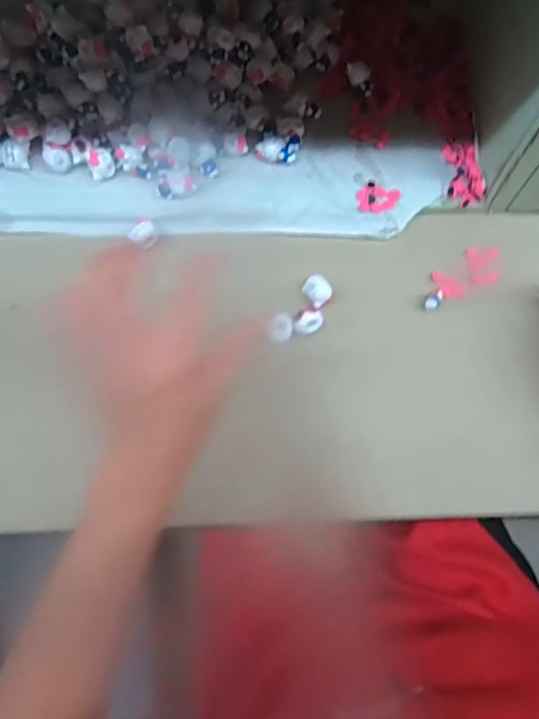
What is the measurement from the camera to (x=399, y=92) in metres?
0.463

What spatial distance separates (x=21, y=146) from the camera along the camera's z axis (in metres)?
0.450

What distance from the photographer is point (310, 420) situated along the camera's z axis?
498mm

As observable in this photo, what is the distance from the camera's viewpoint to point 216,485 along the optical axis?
47.4 centimetres

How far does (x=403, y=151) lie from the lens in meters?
0.456

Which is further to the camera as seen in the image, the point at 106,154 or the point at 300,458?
the point at 300,458

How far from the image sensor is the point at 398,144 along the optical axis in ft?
1.499

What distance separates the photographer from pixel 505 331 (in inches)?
16.90

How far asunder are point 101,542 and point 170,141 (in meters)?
0.323

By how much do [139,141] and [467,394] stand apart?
0.376 m

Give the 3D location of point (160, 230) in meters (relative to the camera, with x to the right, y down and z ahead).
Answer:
(-0.096, -0.117, 0.450)

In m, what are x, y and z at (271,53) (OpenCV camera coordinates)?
(0.002, -0.292, 0.456)

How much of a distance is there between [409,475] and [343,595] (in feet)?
0.404

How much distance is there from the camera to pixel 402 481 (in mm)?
480

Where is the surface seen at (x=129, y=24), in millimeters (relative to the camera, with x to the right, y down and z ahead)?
(-121, -291, 423)

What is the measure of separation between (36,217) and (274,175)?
21.6 cm

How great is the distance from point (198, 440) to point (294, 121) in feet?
1.027

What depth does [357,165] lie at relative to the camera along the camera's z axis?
0.453 meters
